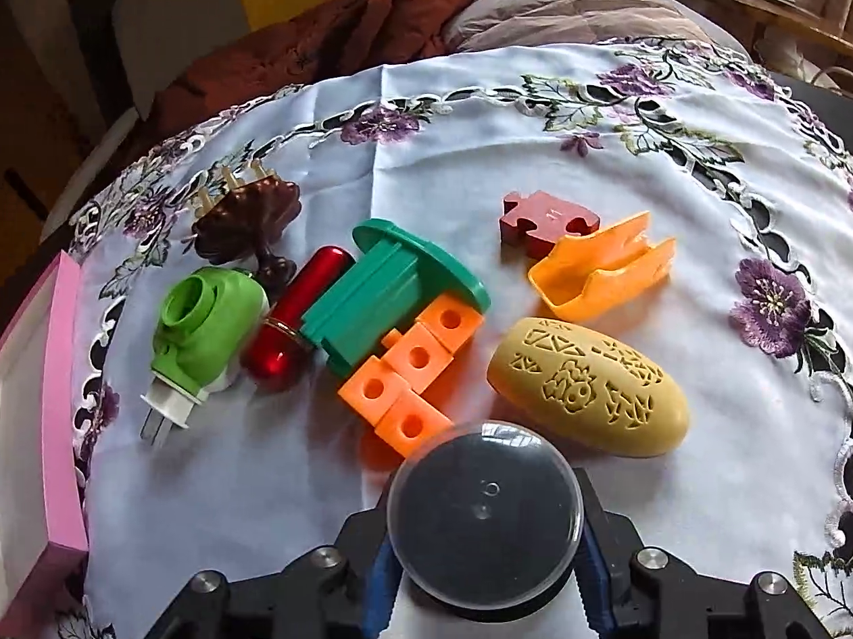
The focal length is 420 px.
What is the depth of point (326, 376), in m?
0.171
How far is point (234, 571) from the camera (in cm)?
13.2
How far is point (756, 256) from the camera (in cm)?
18.5
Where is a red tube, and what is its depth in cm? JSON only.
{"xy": [278, 355], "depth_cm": 15.5}
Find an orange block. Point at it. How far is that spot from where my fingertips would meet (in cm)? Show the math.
Where the fingertips would meet: at (490, 483), depth: about 12.9 cm
Orange block: at (409, 422), depth: about 14.0 cm
Ahead = object depth - fingertip depth = 14.0 - 12.9 = 1.1 cm
Right of the fingertips: about -2.8 cm
Down from the fingertips: about -1.8 cm
Distance = sqrt(ahead^2 + right^2 + down^2) = sqrt(1.1^2 + (-2.8)^2 + (-1.8)^2) = 3.5 cm
